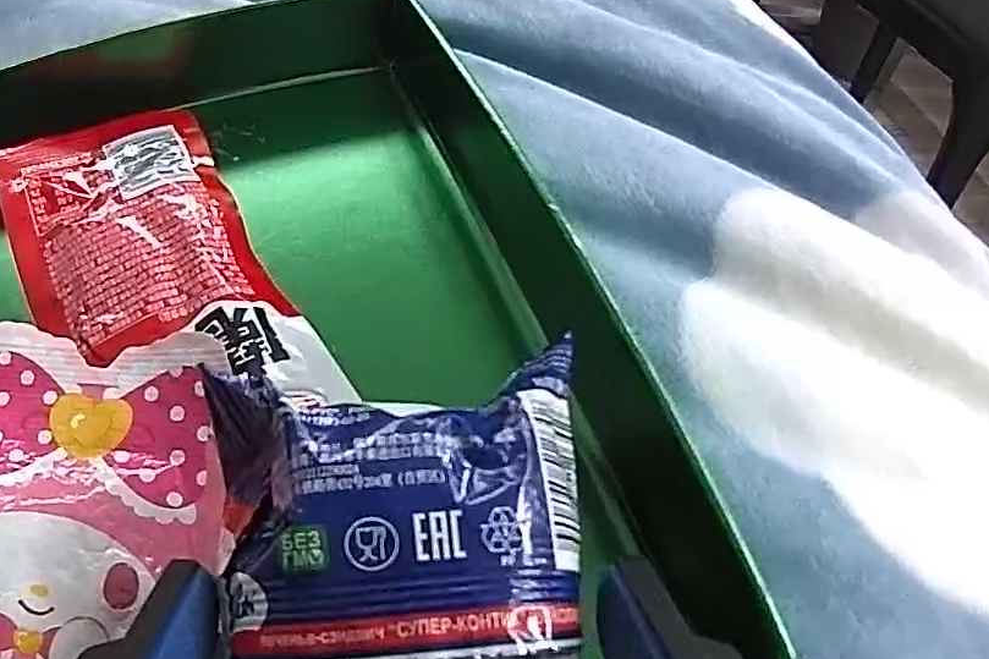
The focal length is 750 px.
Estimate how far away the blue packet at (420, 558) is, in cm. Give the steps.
Actual size ≈ 5.5 cm
Edge pixels: (226, 579), (579, 541)
Size in pixels = √((579 - 226)² + (579 - 541)²) = 355 px
Distance from the camera = focal length · actual size / size in pixels = 750 · 5.5 / 355 = 11.6 cm
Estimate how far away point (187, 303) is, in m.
0.173
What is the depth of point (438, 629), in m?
0.104
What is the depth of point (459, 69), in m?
0.191
